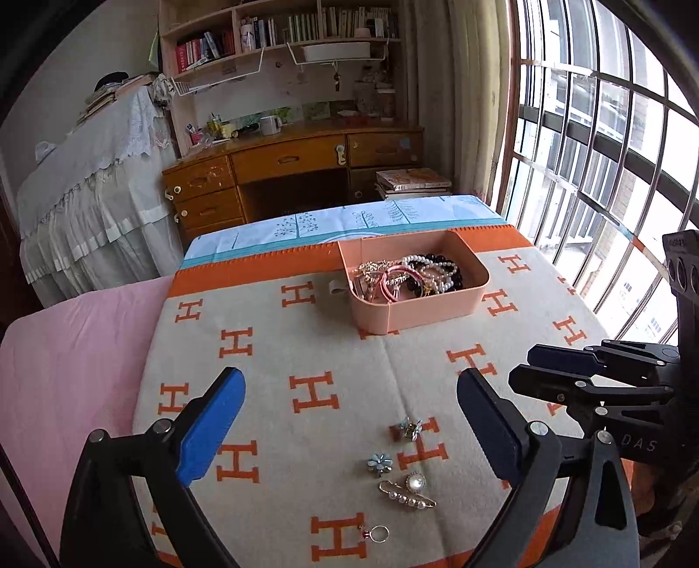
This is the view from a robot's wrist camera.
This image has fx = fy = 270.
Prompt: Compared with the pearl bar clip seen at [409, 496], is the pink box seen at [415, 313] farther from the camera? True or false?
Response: True.

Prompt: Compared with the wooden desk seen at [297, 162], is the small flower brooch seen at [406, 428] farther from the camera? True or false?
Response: False.

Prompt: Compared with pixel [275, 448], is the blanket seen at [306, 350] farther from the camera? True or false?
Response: True.

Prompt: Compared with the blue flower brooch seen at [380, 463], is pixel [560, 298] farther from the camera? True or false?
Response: True.

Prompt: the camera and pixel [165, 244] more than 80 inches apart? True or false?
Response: False.

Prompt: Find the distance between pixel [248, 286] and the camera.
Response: Pixel [248, 286] sits about 38 centimeters away.

